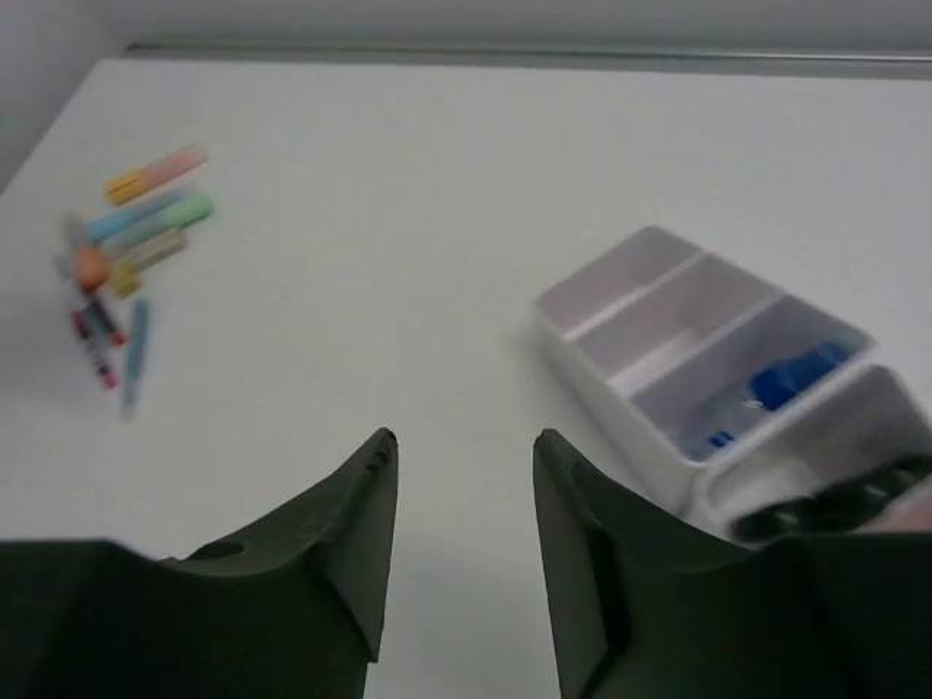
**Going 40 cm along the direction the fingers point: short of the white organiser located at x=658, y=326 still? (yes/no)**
no

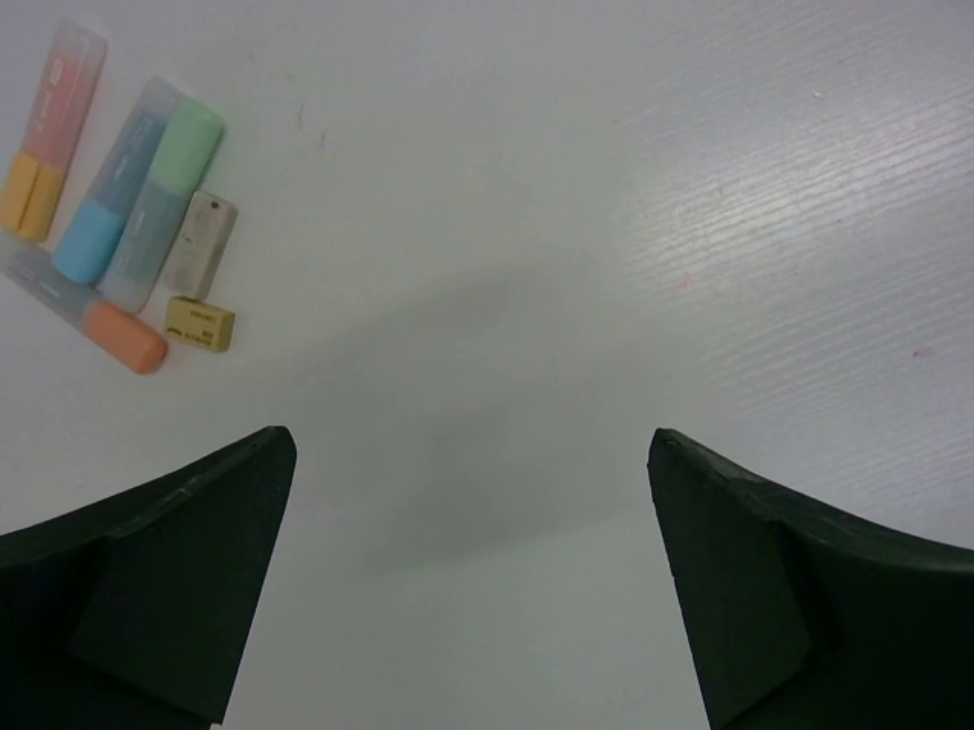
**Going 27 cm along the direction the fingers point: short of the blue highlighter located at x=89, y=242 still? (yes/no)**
no

